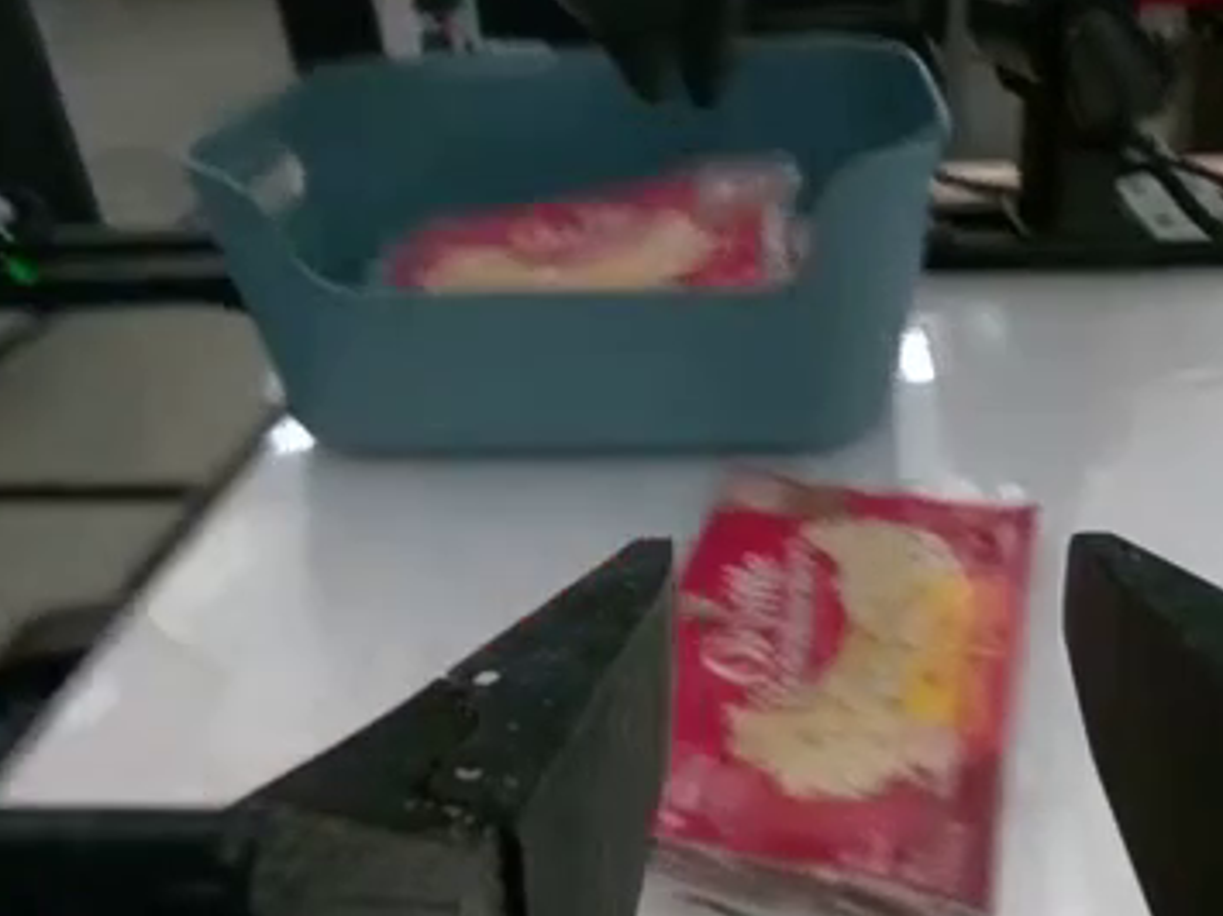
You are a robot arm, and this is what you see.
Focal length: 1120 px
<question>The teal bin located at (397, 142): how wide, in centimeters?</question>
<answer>It's about 23.8 centimeters across.</answer>
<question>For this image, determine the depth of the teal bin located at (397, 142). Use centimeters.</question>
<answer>Depth: 51.3 centimeters.</answer>
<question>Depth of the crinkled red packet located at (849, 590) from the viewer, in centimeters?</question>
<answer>It's roughly 32.1 centimeters from the lens.</answer>
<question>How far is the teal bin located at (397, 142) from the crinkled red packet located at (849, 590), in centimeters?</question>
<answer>approx 32.1 centimeters</answer>
